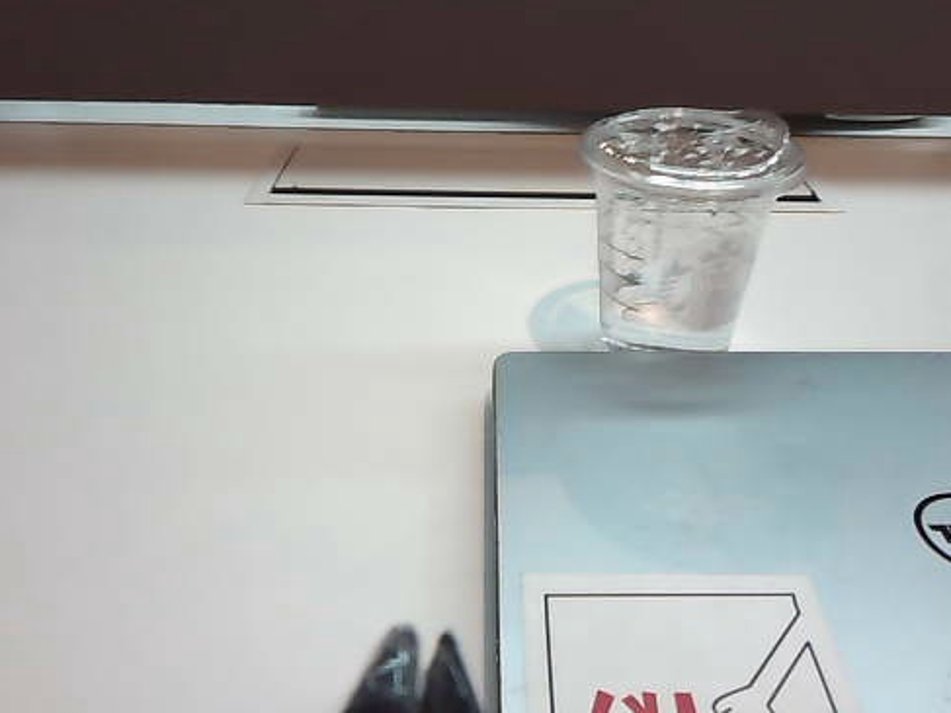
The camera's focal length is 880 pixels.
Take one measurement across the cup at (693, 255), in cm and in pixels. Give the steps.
Physical size: about 10.7 cm
Endpoints: (693, 110), (693, 348)
Size in the image = 348 - 110 = 238 px
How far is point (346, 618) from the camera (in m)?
0.290
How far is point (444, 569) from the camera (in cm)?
30.9
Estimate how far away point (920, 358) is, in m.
0.400
